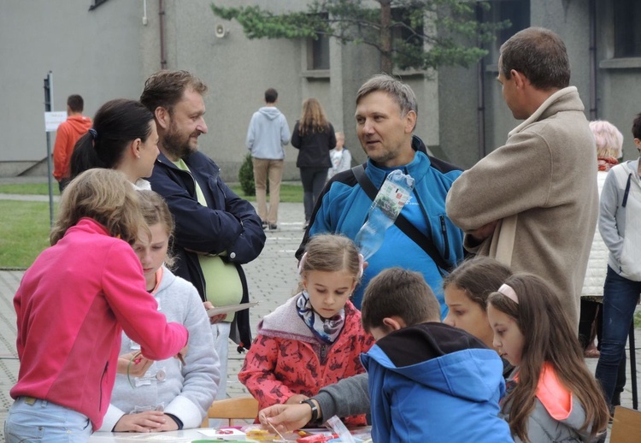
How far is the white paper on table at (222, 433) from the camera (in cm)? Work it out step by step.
Endpoints: (199, 433), (245, 433)
Real size ≈ 16.7 cm
Apparent size = 245 − 199 = 46 px
Focal length ≈ 1580 px
Depth = focal length × real size / apparent size = 1580 × 16.7 / 46 = 573.6 cm
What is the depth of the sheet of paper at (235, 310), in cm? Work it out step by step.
Endpoints: (206, 312), (257, 304)
Real size ≈ 20.1 cm
Apparent size = √((257 − 206)² + (312 − 304)²) = 52 px
Depth = focal length × real size / apparent size = 1580 × 20.1 / 52 = 610.7 cm
